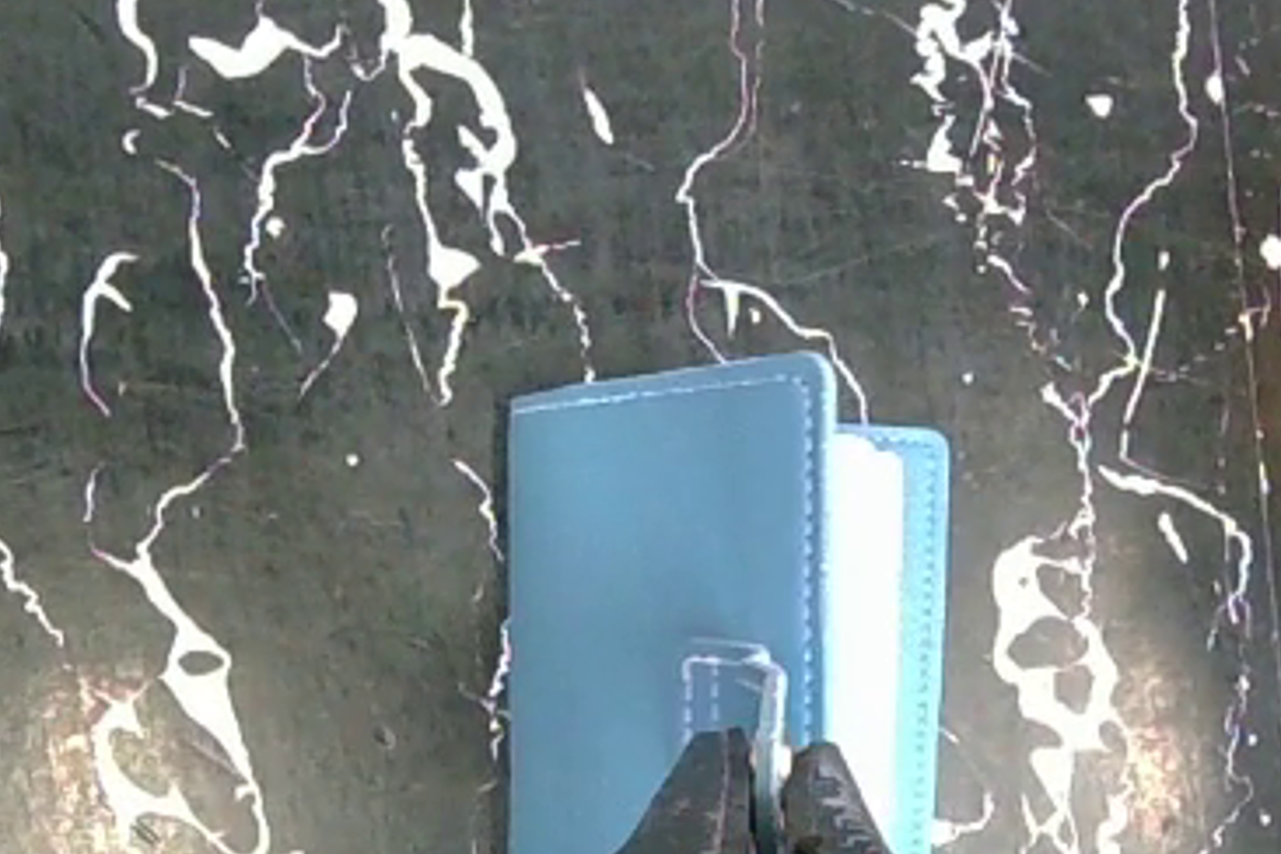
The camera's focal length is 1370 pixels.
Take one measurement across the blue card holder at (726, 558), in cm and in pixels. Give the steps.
Physical size ≈ 8.0 cm
Opposite edges: (512, 642), (939, 642)
Size in pixels = 939 − 512 = 427 px
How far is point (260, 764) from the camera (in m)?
0.238
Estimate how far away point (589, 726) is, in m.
0.228
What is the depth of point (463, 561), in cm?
24.7
